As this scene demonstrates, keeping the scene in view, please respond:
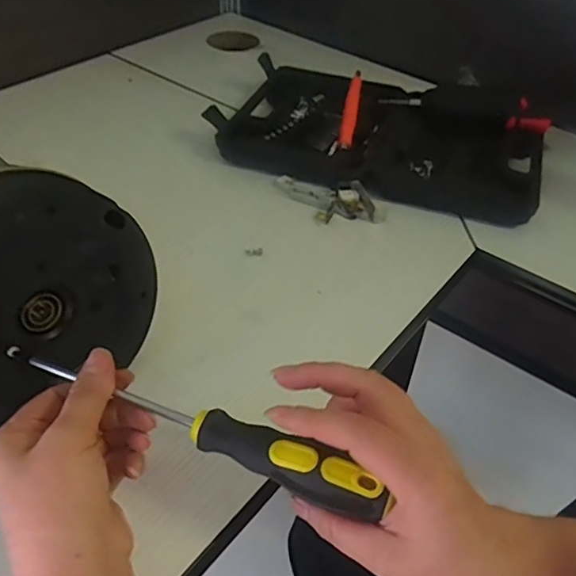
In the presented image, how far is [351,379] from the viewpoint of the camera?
0.840ft

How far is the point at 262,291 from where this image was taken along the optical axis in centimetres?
46.6

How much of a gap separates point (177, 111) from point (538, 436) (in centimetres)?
58.3

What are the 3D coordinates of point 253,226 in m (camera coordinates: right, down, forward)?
(-0.031, -0.057, 0.522)

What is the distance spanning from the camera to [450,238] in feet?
1.722

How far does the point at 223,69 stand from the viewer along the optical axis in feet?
2.533

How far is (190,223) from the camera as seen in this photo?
1.713 feet

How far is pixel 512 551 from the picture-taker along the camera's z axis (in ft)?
0.814

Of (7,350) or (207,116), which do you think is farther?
(207,116)

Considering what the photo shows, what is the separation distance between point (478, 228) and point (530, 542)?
1.099 feet

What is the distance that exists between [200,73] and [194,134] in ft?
0.585

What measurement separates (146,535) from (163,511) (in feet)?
0.054

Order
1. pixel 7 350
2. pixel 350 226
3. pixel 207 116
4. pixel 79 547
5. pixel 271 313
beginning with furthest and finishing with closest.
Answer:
pixel 207 116 → pixel 350 226 → pixel 271 313 → pixel 7 350 → pixel 79 547

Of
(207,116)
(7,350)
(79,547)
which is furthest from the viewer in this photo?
(207,116)

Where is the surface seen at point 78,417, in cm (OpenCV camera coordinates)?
(-10.2, 6.3, 26.6)

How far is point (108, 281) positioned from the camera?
34.4 centimetres

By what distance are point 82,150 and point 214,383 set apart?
349mm

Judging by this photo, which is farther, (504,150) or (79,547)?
(504,150)

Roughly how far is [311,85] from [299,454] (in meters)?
0.560

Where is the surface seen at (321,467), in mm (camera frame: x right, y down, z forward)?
(16, 84, 247)

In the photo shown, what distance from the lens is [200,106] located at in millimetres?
687

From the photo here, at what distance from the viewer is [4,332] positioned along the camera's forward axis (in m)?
0.315

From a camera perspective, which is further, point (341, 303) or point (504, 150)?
point (504, 150)
